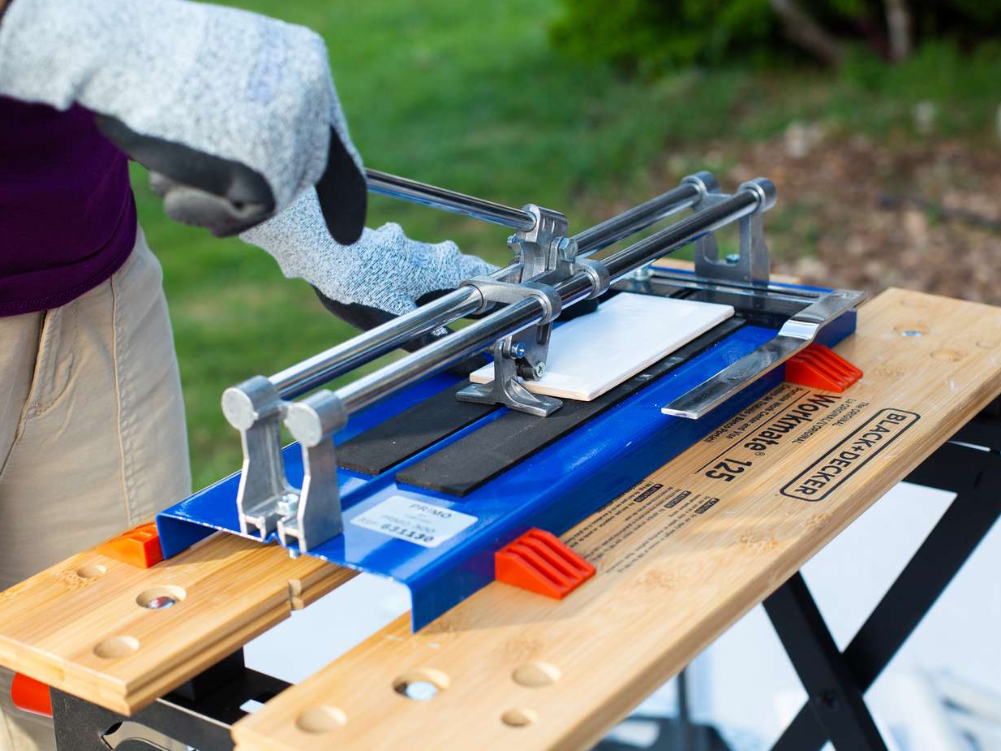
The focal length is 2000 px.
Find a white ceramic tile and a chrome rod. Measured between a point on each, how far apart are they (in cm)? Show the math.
White ceramic tile: at (616, 343), depth ≈ 130.4 cm
Chrome rod: at (532, 309), depth ≈ 120.0 cm
Offset across the image ≈ 6.1 cm
Depth offset = 130.4 - 120.0 = 10.4 cm
Straight-line distance = √(offset across the image² + depth offset²) = √(6.1² + 10.4²) = 12.1 cm
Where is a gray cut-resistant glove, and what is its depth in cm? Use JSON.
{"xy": [363, 265], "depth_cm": 127.1}
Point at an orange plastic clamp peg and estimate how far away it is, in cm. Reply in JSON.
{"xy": [541, 565], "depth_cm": 108.5}
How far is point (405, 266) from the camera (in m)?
1.288
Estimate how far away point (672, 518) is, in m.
1.144
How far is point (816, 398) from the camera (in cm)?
129.6
